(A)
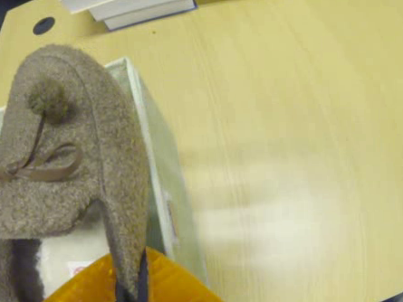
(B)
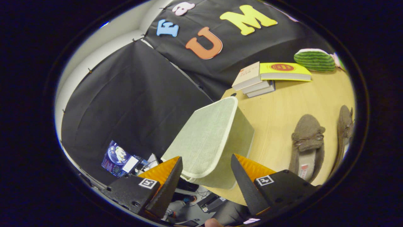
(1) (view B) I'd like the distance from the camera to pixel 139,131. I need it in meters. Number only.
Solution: 0.86
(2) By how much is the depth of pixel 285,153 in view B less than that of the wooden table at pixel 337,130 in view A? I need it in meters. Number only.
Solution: 0.15
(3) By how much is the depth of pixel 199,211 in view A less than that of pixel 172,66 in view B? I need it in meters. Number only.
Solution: 0.60
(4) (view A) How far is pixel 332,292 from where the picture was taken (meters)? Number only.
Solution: 0.29
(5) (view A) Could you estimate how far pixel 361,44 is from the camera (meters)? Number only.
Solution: 0.39
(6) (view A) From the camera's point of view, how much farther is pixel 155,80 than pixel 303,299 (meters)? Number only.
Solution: 0.13
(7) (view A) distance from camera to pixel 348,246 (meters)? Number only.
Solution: 0.31
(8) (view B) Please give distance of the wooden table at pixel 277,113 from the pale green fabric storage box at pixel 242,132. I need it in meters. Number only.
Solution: 0.18
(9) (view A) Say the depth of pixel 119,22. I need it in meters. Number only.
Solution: 0.45
